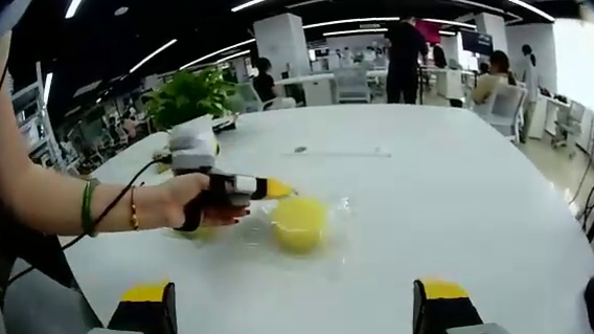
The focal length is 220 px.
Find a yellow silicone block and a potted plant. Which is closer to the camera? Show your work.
Yellow silicone block: at (300, 223), depth ≈ 28.4 cm
Potted plant: at (190, 108), depth ≈ 69.4 cm
Compare the depths: 28.4 < 69.4
Answer: yellow silicone block
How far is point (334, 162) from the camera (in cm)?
50.6
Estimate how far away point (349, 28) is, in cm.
474.7
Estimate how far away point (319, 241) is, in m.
0.298
